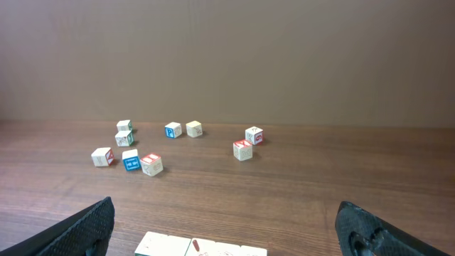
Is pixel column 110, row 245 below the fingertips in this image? yes
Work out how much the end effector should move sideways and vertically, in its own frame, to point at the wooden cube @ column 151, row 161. left 6 inches, down 7 inches
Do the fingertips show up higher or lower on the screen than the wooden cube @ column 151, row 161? lower
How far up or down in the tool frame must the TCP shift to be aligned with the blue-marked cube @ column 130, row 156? down 7 inches
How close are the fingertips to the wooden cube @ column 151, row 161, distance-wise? 15 inches
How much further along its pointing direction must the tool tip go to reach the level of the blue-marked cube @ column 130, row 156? 13 inches
